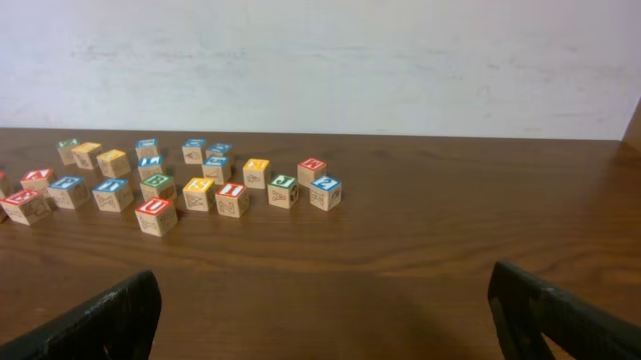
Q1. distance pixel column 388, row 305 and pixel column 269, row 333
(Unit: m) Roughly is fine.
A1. approx. 0.11 m

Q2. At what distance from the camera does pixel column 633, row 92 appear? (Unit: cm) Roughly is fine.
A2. approx. 55 cm

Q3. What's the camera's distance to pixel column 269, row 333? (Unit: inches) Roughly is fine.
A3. approx. 10 in

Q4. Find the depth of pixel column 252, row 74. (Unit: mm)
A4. approx. 571 mm

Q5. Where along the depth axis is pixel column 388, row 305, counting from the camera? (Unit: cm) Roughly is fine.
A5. approx. 29 cm

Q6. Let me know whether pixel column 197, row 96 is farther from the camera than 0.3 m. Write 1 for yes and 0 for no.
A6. 1

